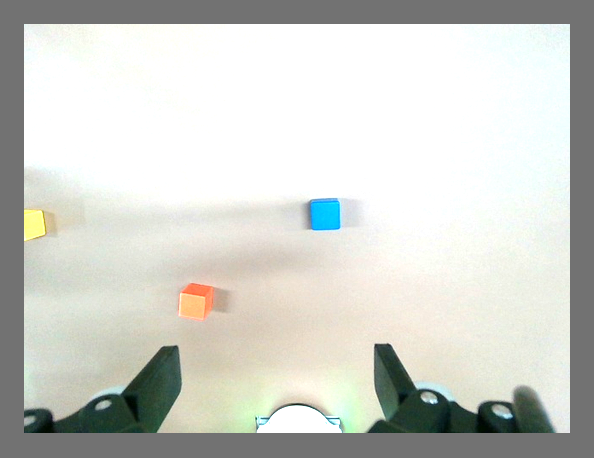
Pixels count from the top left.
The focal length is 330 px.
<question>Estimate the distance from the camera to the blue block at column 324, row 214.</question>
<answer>about 22.6 inches</answer>
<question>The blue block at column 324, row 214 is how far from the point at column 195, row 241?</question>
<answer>about 10.4 inches</answer>
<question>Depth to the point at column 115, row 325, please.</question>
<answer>about 27.7 inches</answer>
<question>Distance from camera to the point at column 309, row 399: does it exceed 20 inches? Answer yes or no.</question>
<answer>yes</answer>
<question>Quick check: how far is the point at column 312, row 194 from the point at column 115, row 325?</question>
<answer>about 19.9 inches</answer>
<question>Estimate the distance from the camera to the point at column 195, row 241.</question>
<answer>about 25.6 inches</answer>
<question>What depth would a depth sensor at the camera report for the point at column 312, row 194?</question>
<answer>about 24.2 inches</answer>
